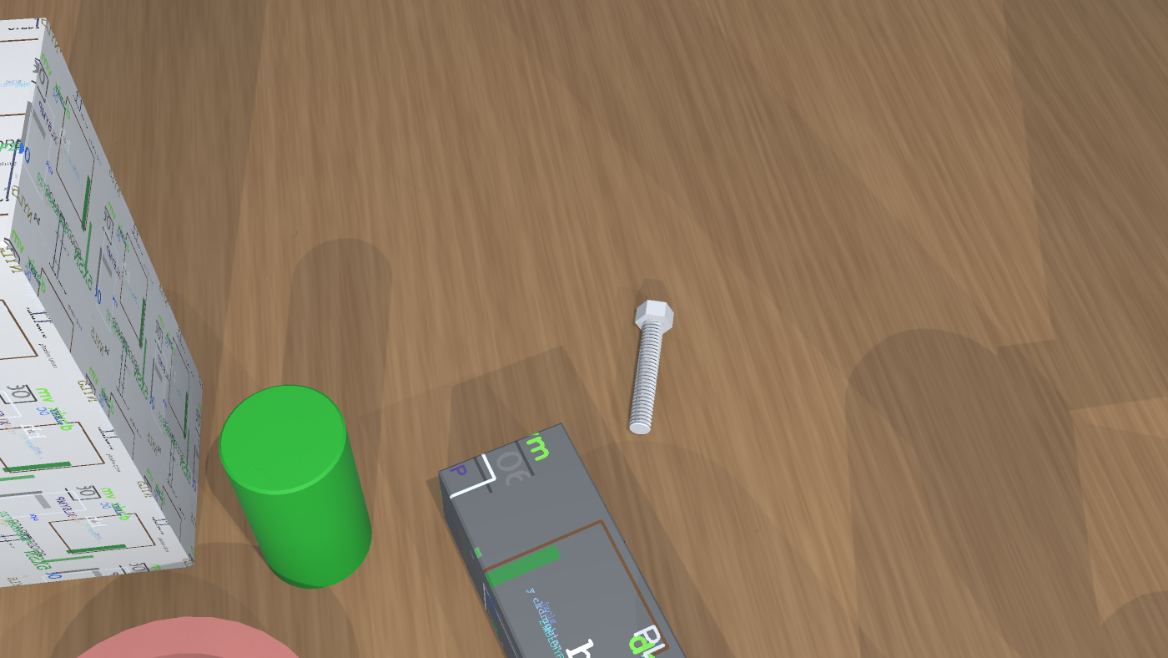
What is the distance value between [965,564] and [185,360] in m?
0.280

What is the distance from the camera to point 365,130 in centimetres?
51.7

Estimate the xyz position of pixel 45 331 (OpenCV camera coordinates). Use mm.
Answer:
(-128, 1, 285)

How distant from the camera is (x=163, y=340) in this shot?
388 mm

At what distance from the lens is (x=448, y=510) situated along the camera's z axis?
1.306 ft

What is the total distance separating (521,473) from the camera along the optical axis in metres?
0.387

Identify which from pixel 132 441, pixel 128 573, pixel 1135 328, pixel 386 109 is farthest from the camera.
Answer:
pixel 386 109

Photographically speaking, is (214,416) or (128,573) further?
(214,416)

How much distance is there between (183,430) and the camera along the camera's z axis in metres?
0.406

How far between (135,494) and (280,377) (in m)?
0.097

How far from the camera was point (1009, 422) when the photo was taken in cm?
44.7

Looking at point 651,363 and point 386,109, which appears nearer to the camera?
point 651,363

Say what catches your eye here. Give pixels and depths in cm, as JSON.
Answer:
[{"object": "cylinder", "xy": [298, 484], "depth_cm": 34.2}]

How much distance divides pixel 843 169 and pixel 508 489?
0.224 m

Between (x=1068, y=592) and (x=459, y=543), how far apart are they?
20.9 centimetres

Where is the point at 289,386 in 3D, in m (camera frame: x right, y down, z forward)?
(-0.089, 0.017, 0.360)

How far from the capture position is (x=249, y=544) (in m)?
0.408

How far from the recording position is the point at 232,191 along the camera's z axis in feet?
1.624
